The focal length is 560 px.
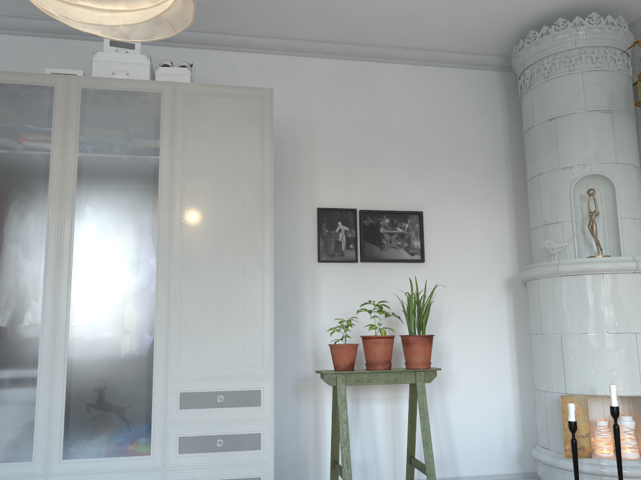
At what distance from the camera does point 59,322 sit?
7.95ft

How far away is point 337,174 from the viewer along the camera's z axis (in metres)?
3.53

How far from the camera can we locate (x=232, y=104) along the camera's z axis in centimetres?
271

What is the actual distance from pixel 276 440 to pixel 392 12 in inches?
102

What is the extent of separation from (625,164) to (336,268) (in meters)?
1.73

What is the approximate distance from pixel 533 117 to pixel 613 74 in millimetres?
472

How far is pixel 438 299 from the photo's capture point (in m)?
3.53

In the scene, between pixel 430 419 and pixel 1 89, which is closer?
pixel 430 419

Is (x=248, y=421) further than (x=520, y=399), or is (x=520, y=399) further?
(x=520, y=399)

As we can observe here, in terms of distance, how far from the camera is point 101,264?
197 inches

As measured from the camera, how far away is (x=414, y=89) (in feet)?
12.2

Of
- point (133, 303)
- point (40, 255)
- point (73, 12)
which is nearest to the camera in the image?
point (73, 12)

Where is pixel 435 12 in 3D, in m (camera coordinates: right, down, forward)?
(0.67, -1.39, 3.25)

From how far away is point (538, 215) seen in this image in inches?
129

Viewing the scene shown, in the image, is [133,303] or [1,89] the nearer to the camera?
[133,303]

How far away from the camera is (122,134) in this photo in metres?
5.43

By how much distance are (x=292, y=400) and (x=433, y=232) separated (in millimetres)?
1381

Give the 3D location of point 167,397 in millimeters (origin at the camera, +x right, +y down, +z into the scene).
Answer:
(-677, 654, 2455)

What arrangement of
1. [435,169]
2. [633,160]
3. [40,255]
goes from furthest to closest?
1. [40,255]
2. [435,169]
3. [633,160]

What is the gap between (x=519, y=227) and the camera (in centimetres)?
370

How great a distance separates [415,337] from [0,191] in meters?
4.49

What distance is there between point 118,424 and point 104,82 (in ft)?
10.2

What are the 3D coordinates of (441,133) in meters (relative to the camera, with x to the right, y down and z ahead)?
(0.81, -0.78, 3.70)
